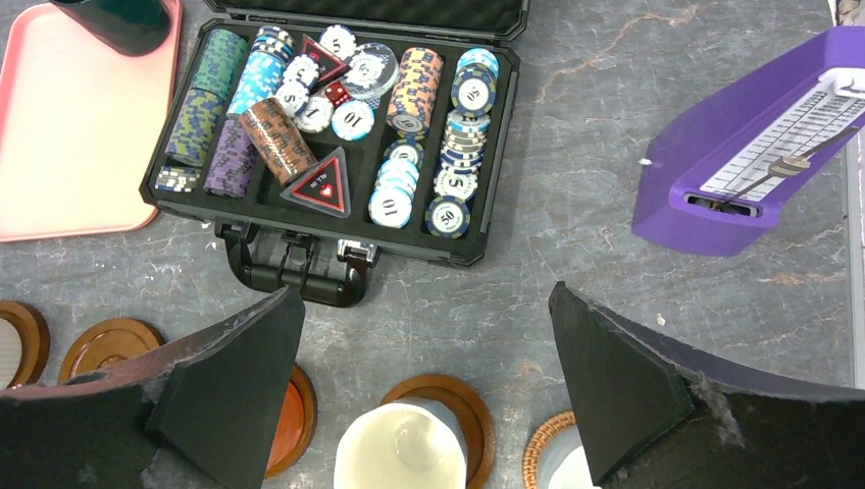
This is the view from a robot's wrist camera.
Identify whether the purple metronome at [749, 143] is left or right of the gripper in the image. right
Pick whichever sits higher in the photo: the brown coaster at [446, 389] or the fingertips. the fingertips
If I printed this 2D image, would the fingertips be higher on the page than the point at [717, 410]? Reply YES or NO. YES
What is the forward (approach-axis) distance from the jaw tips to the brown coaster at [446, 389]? 6.3 cm
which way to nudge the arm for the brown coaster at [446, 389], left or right right
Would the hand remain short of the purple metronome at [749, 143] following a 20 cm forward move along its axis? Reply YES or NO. NO
